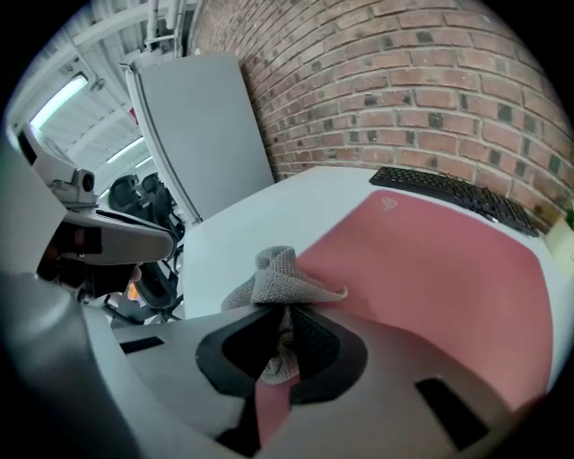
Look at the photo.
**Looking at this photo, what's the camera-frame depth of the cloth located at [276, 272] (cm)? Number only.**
10.5

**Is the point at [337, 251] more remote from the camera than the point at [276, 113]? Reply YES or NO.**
NO

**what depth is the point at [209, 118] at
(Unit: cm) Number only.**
45.5

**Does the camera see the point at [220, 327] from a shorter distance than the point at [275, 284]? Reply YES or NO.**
YES

